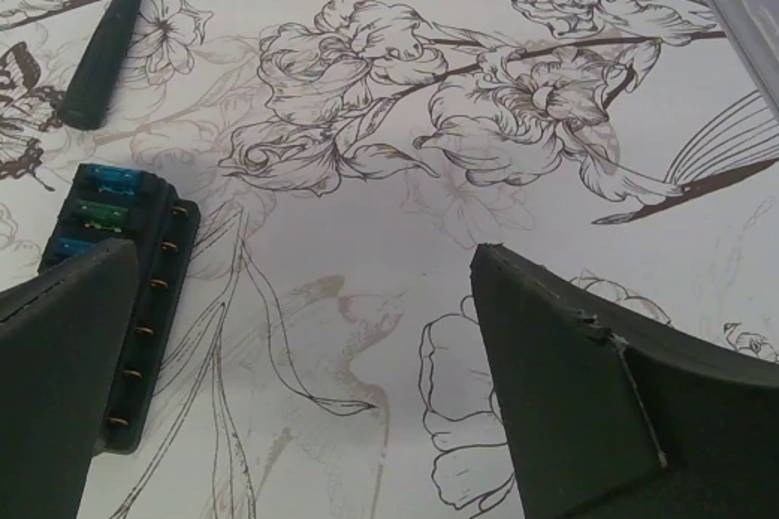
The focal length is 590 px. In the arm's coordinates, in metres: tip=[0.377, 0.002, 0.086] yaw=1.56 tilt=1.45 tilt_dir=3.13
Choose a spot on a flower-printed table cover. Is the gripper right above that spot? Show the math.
Flower-printed table cover: pixel (438, 42)
Spot straight below the gripper: (290, 350)
Error right in the image ≈ 0.070 m
Error up in the image ≈ 0.154 m
Image right, in the arm's axes = (cos(yaw), sin(yaw)) = (cos(1.56), sin(1.56)) = (0.011, 1.000)
Image up, in the arm's axes = (-sin(yaw), cos(yaw)) = (-1.000, 0.011)
Move = error right × image right + error up × image up = 0.070 × (0.011, 1.000) + 0.154 × (-1.000, 0.011) = (-0.153, 0.072) m
Goal = tip + move = (0.377, 0.002) + (-0.153, 0.072) = (0.224, 0.074) m
Distance to move = √((-0.153)² + 0.072²) = 0.169 m
Lined up (within 0.02 m)? 0.169 ≥ 0.02, so no
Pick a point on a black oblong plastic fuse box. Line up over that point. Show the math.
Black oblong plastic fuse box: pixel (114, 202)
Spot straight below the gripper: (290, 350)
Error right in the image ≈ -0.065 m
Error up in the image ≈ 0.044 m
Image right, in the arm's axes = (cos(yaw), sin(yaw)) = (cos(1.56), sin(1.56)) = (0.011, 1.000)
Image up, in the arm's axes = (-sin(yaw), cos(yaw)) = (-1.000, 0.011)
Move = error right × image right + error up × image up = -0.065 × (0.011, 1.000) + 0.044 × (-1.000, 0.011) = (-0.045, -0.065) m
Goal = tip + move = (0.377, 0.002) + (-0.045, -0.065) = (0.332, -0.063) m
Distance to move = √((-0.045)² + (-0.065)²) = 0.079 m
Lined up before moving (within 0.02 m)? 0.079 ≥ 0.02, so no
